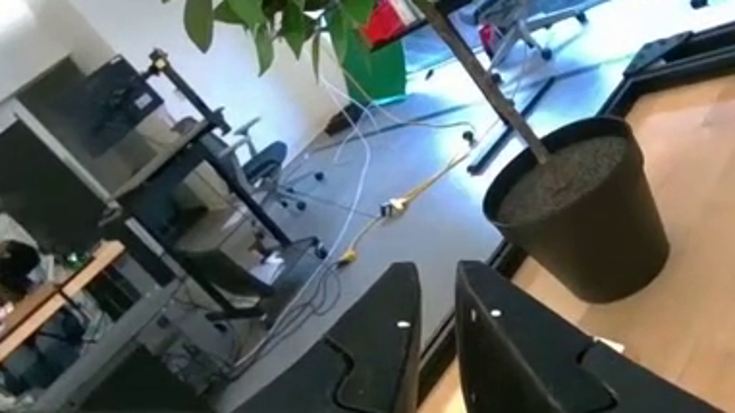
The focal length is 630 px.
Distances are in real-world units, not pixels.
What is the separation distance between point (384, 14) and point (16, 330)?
2005 mm

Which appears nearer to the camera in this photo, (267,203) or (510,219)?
(510,219)

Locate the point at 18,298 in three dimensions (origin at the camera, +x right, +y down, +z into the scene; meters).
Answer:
(-1.584, 0.415, 2.884)

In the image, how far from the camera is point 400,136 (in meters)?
4.139

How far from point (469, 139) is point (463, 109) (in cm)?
48.8

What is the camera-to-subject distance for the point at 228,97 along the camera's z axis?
13.732 ft

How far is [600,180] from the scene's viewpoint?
0.396 meters

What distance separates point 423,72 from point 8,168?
289.0cm

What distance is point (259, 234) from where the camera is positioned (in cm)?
367.4

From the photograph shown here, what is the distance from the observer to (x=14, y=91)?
3606mm

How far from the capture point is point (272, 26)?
400mm

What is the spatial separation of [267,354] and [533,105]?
1.817 m

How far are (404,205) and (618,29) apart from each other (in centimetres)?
145.8

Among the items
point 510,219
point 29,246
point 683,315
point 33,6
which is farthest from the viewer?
point 33,6

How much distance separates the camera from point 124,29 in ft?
12.365

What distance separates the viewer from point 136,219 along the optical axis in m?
3.130

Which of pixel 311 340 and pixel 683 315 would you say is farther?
pixel 311 340

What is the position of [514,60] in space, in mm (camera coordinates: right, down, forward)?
(901, -894, 3778)

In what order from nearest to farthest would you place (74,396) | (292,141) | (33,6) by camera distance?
(74,396) < (33,6) < (292,141)

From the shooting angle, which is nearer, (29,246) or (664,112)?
(664,112)

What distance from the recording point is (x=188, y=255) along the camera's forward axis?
3233 mm

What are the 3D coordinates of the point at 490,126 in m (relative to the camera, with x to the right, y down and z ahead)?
(0.665, -0.431, 3.330)

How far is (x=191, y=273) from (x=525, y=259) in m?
2.891
